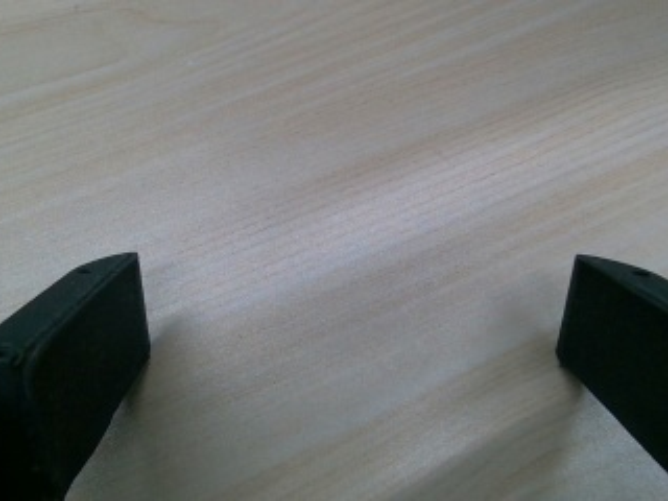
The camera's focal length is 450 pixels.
Q1. closer one? point (648, 224) / point (326, 431)
A1. point (326, 431)

Q2. Quick one: point (508, 433) nearer the lens than point (53, 153)? (yes/no)
A2. yes

Q3. depth check: point (556, 21) vs point (364, 437), which is farther
A3. point (556, 21)

